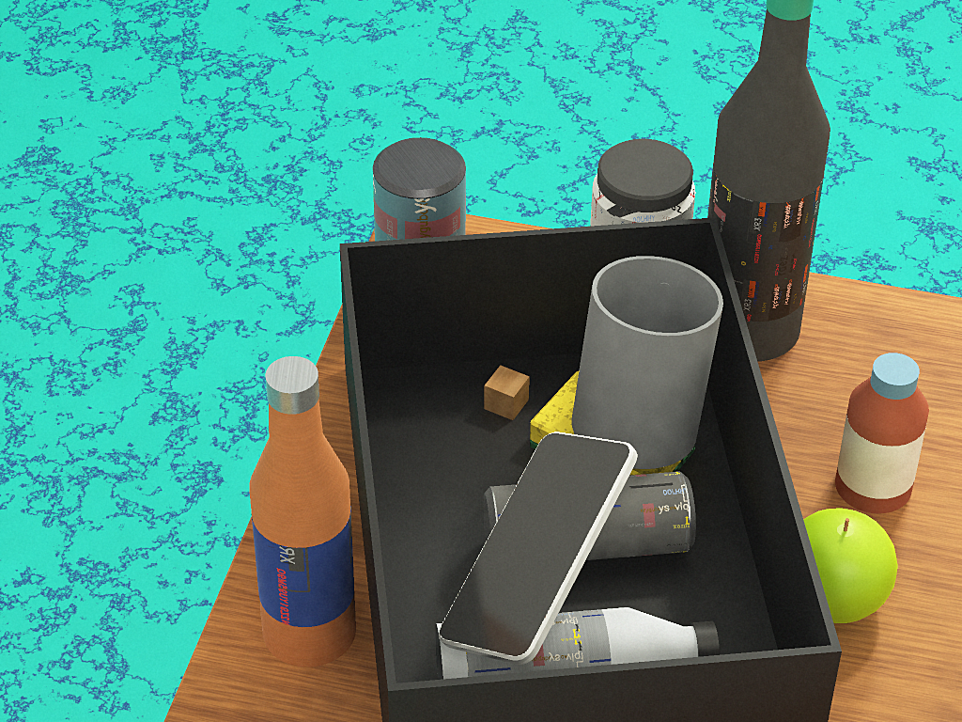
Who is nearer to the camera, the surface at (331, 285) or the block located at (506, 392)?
The block located at (506, 392)
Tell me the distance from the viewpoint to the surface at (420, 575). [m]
1.48 m
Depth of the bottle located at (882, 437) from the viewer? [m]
1.47 m
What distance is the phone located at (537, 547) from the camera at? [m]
1.36 m
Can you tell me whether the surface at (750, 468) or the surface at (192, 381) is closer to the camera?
The surface at (750, 468)
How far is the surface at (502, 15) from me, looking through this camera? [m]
3.37 m
